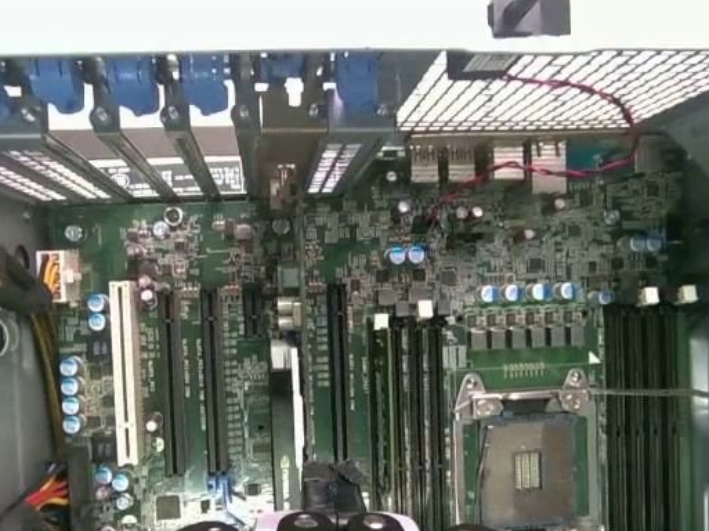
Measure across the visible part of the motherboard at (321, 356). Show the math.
Real size ≈ 27.1 cm
Edges: (62, 371), (604, 341)
Size in the image = √((604 - 62)² + (371 - 341)²) = 543 px
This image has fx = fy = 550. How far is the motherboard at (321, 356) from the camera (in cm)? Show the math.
Depth = focal length · real size / size in the image = 550 · 27.1 / 543 = 27.4 cm
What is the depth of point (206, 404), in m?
0.265
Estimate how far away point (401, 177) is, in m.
0.267
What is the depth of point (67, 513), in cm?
24.2
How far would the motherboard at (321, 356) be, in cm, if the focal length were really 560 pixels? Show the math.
Depth = focal length · real size / size in the image = 560 · 27.1 / 543 = 27.9 cm
